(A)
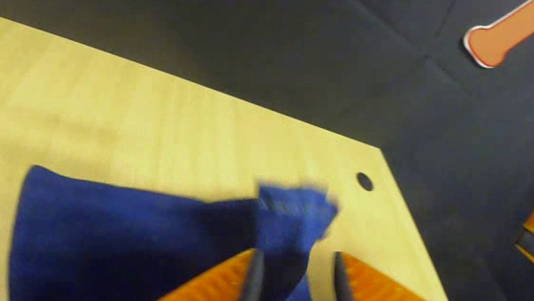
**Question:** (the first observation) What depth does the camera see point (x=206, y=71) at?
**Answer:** 535 millimetres.

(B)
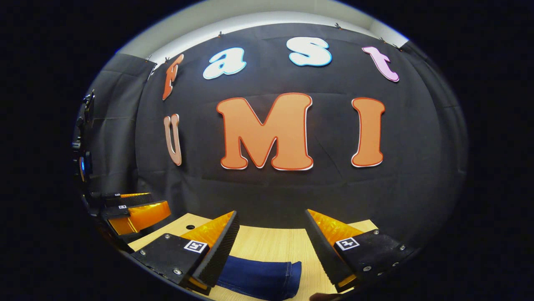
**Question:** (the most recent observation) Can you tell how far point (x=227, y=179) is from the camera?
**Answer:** 549 millimetres.

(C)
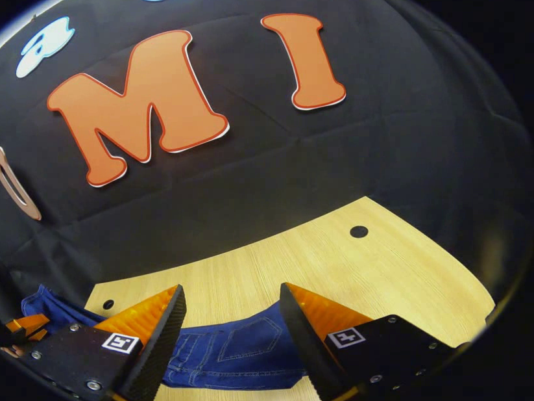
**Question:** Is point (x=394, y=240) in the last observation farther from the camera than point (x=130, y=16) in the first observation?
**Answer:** Yes.

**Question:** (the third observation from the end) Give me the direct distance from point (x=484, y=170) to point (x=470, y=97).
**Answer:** 227 millimetres.

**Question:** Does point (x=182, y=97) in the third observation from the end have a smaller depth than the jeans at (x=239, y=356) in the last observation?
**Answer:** No.

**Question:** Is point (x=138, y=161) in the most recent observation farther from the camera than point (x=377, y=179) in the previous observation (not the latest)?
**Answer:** No.

